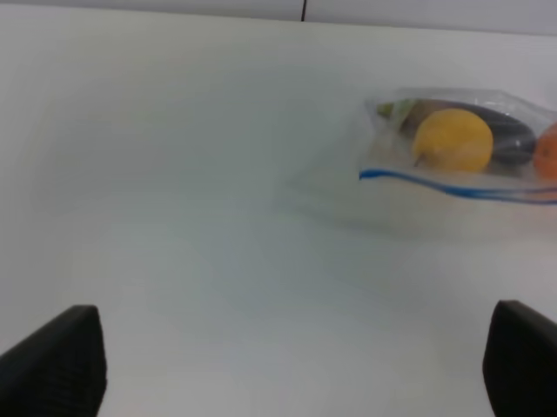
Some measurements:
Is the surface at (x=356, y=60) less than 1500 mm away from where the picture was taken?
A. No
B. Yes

B. Yes

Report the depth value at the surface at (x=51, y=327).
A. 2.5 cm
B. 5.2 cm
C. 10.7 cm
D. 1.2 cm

C. 10.7 cm

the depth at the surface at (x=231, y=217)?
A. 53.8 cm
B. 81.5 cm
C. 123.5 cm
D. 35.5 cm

A. 53.8 cm

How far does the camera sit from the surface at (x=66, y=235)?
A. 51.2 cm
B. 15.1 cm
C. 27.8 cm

A. 51.2 cm

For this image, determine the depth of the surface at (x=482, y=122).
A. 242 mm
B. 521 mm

B. 521 mm

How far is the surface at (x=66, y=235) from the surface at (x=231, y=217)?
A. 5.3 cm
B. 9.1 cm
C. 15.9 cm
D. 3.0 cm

C. 15.9 cm

